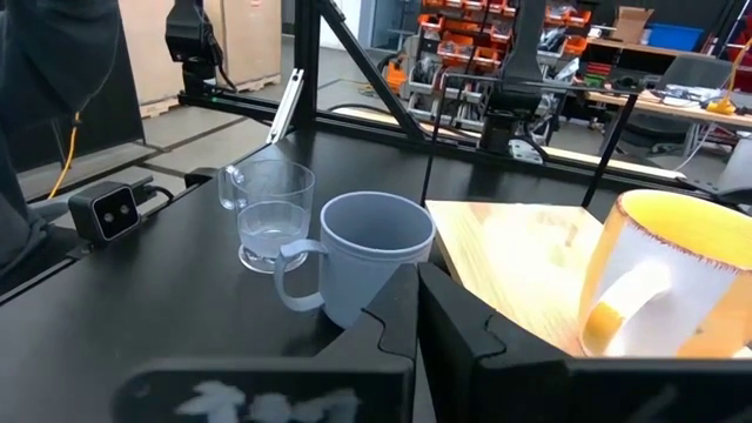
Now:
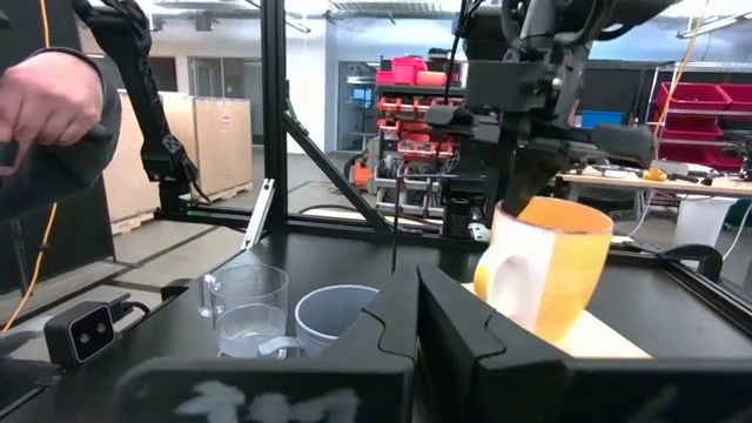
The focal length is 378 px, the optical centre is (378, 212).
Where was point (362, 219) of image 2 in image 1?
[395, 123]
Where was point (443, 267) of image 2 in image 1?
[475, 183]
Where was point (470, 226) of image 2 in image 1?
[510, 142]
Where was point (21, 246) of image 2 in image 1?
[56, 120]
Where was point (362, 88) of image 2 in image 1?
out of view
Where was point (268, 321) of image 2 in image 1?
[291, 220]
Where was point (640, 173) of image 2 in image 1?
[705, 103]
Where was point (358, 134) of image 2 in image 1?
[395, 31]
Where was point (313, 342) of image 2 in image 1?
[337, 249]
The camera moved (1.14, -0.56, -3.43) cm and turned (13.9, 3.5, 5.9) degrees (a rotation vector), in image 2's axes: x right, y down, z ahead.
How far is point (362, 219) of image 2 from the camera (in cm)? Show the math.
Same point in image 1: (395, 123)
Lens distortion: small
Without the rotation = (395, 123) rotated by (-13.9, -3.5, -5.9) degrees = (367, 216)
Shift in x = 367 − 362 = 5 px, too small to triangulate
Estimated depth ≈ 79.0 cm
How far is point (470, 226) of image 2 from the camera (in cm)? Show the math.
Same point in image 1: (510, 142)
Lens distortion: small
Without the rotation = (510, 142) rotated by (-13.9, -3.5, -5.9) degrees = (479, 223)
Shift in x = 479 − 470 = 9 px, too small to triangulate
Estimated depth ≈ 73.5 cm
